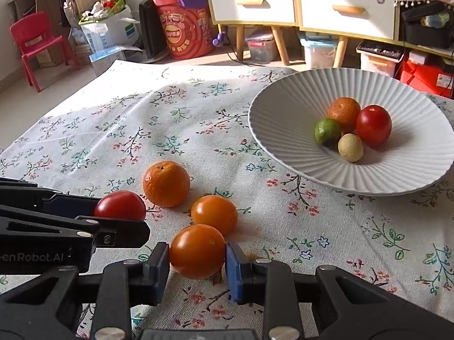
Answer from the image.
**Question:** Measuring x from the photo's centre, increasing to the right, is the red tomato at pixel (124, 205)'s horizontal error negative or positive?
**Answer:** negative

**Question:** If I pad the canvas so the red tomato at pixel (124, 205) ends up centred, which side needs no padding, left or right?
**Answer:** right

